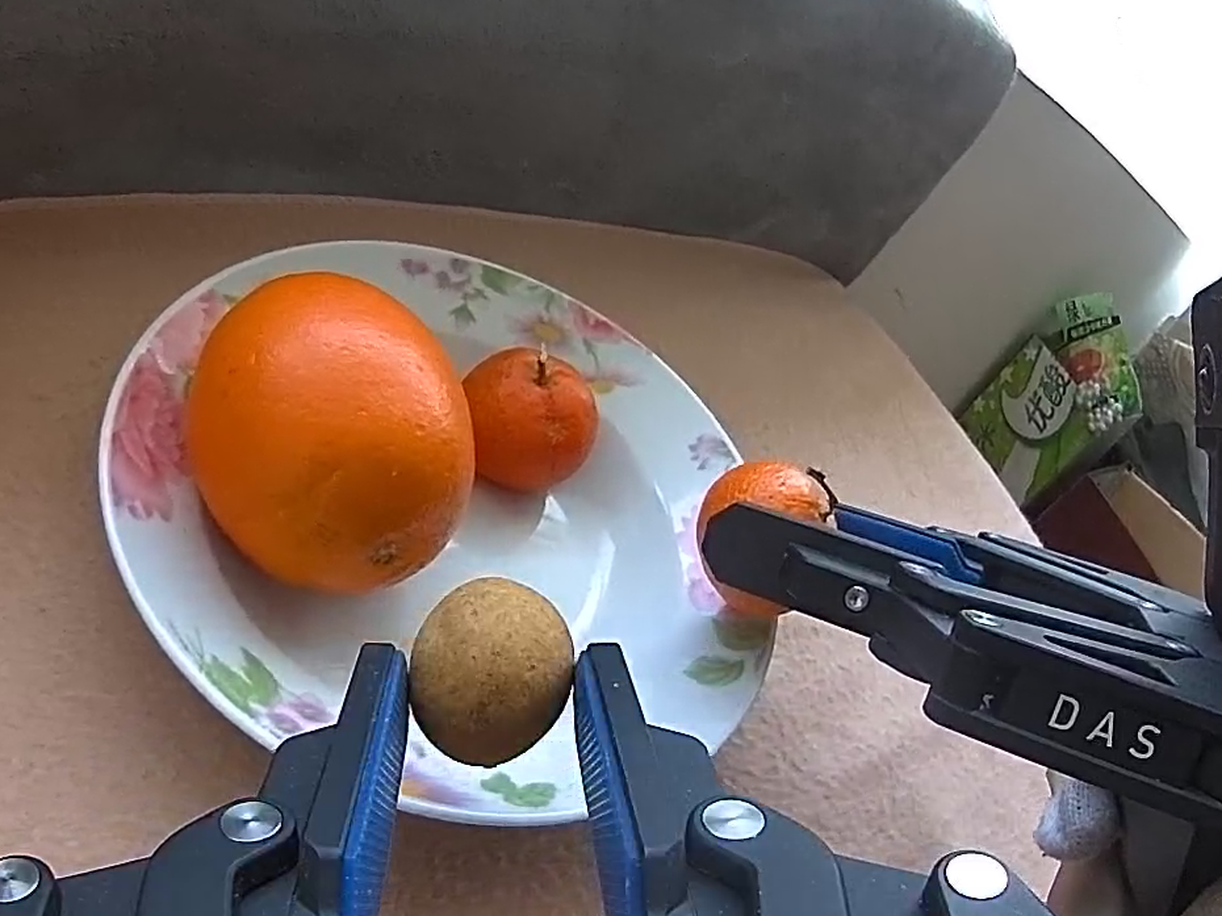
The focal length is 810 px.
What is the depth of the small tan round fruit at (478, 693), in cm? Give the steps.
Real span ~ 2.8 cm
Edges: (448, 754), (530, 589)
Apparent span = sqrt((530 - 448)**2 + (754 - 589)**2) = 184 px
Distance from the camera = focal length * real span / apparent span = 810 * 2.8 / 184 = 12.3 cm
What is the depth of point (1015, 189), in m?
0.458
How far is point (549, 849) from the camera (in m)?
0.170
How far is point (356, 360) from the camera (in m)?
0.160
